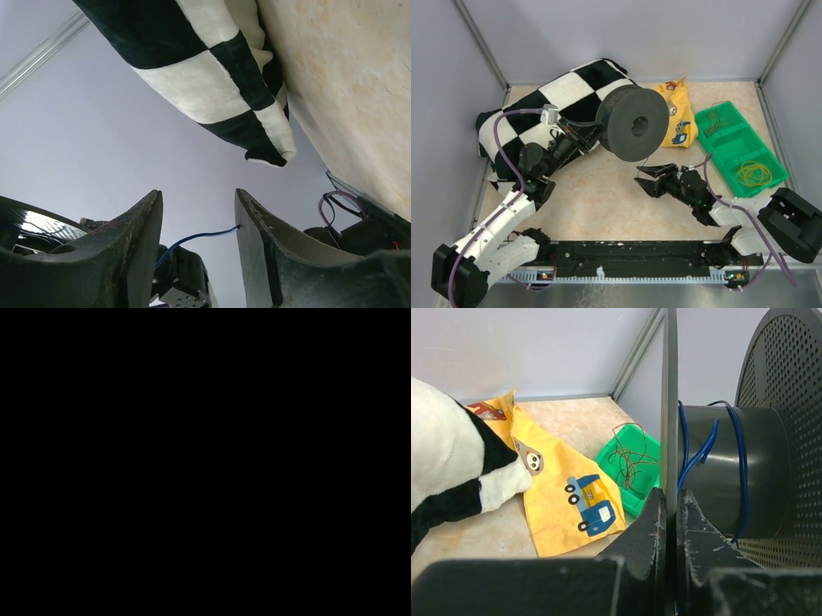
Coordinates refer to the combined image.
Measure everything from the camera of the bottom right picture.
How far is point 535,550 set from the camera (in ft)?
1.689

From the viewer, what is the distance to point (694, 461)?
0.165 meters

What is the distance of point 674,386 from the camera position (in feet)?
0.401

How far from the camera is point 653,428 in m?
0.980

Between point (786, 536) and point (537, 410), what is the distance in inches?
26.62

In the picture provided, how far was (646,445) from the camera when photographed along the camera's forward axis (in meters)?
0.731

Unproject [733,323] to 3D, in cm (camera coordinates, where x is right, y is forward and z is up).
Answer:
(27.2, 77.6, 32.4)

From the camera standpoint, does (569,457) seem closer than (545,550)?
No

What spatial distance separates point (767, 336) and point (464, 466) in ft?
1.153

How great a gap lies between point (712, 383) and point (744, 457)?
0.722 metres

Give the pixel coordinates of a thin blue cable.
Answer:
(709, 442)

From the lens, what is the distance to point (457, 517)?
1.486ft

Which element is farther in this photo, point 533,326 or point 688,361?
point 688,361

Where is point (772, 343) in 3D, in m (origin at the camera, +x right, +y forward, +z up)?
(0.085, 0.179, 0.065)

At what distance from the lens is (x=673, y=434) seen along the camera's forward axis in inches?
4.63

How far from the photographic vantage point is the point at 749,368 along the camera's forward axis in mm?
211

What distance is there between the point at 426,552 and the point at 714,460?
0.405 meters

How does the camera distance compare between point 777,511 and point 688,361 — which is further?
point 688,361
